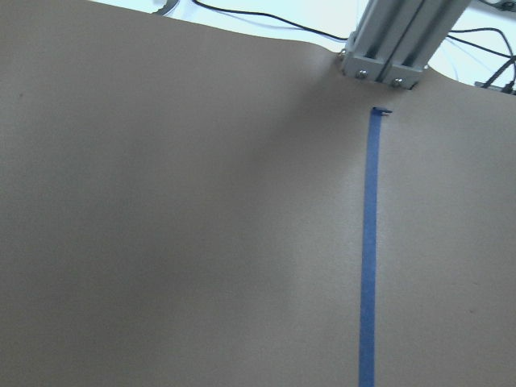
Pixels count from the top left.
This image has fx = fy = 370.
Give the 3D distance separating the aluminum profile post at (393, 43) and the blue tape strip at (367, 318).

about 20.9 centimeters

